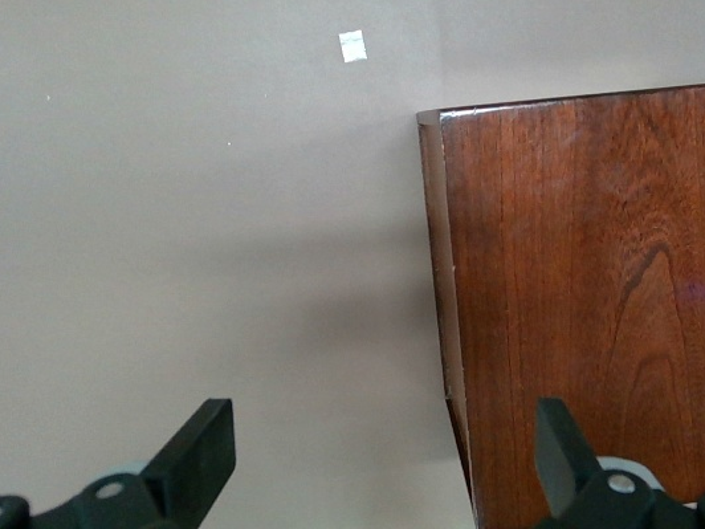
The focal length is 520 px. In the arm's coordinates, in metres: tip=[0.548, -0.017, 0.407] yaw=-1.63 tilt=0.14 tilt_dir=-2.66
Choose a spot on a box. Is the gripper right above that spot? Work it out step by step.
Box: pixel (612, 291)
Going straight down, the gripper lands at: (381, 197)
Offset right in the picture ≈ 0.171 m
Offset up in the picture ≈ -0.042 m
Picture right, in the arm's axes = (cos(yaw), sin(yaw)) = (cos(-1.63), sin(-1.63)) = (-0.059, -0.998)
Picture up, in the arm's axes = (-sin(yaw), cos(yaw)) = (0.998, -0.059)
Move = offset right × picture right + offset up × picture up = 0.171 × (-0.059, -0.998) + (-0.042) × (0.998, -0.059) = (-0.052, -0.168) m
Goal = tip + move = (0.548, -0.017) + (-0.052, -0.168) = (0.496, -0.185) m
Distance to move = √((-0.052)² + (-0.168)²) = 0.176 m
Lined up (within 0.02 m)? 0.176 ≥ 0.02, so no
